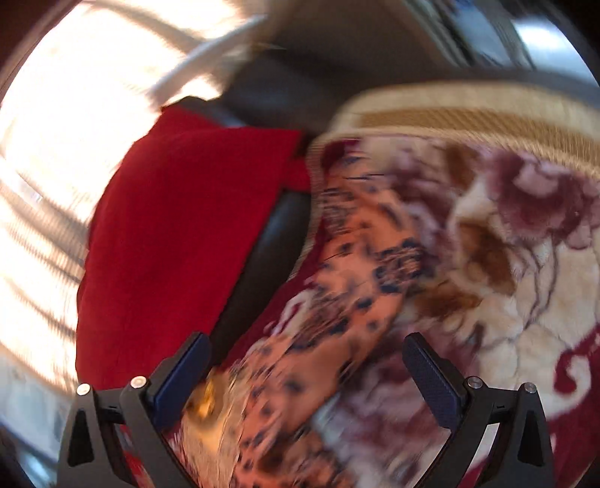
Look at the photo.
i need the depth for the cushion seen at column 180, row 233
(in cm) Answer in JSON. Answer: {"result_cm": 45.7}
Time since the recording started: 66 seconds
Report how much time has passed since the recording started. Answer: 66 seconds
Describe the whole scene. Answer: The camera looks down past two dark gripper fingers at a pile of soft fabrics. A plain red cloth or cushion lies on the left, and a plush floral fabric with a patterned orange cloth on it fills much of the right. Bright light falls on a pale surface at the upper left, and the image is somewhat blurry.
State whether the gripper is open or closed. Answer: It is open.
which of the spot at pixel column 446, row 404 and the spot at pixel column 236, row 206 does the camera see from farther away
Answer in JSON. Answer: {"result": "spot at pixel column 236, row 206"}
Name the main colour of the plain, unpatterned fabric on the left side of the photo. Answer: The plain fabric on the left is red.
